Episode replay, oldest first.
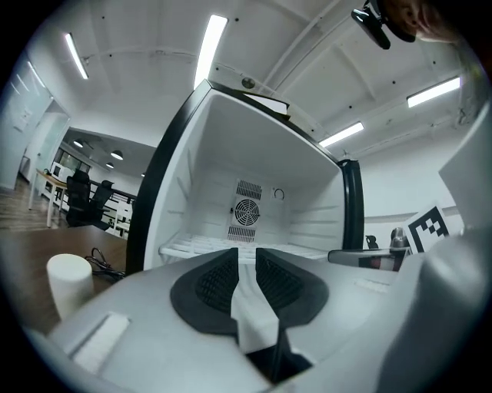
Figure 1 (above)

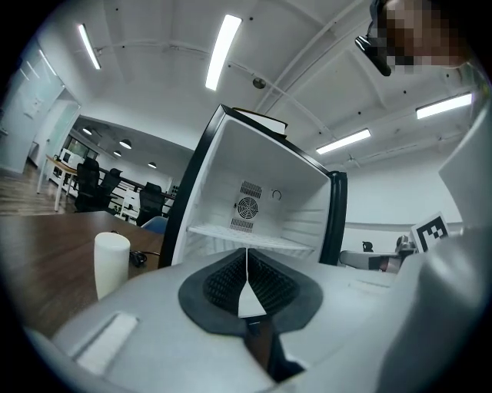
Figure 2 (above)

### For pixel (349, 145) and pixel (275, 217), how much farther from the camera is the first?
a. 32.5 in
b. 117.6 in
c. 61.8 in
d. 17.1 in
c

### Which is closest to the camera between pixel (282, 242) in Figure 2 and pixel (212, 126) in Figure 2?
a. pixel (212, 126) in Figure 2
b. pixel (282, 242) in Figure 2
a

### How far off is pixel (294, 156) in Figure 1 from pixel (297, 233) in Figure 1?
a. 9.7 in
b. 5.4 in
a

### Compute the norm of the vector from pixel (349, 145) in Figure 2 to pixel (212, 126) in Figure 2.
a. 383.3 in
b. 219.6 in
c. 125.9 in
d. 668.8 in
c

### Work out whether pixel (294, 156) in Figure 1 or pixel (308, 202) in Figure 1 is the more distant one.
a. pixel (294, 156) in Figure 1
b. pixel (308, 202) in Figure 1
b

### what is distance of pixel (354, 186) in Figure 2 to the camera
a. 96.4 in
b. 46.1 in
a

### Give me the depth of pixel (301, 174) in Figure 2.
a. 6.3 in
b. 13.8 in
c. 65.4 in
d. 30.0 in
b

